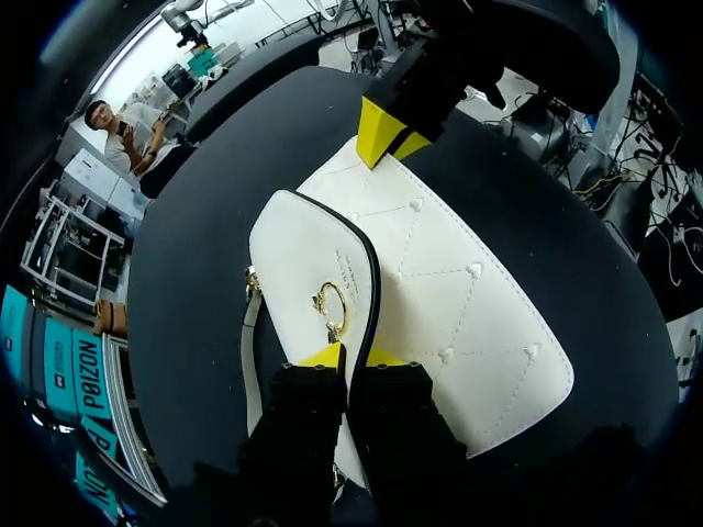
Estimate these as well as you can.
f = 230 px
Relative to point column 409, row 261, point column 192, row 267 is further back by 151mm.
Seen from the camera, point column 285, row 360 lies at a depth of 168mm.
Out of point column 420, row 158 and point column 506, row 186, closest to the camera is point column 506, row 186.
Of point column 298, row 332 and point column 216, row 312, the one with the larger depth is point column 216, row 312.
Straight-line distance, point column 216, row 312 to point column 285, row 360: 105mm.
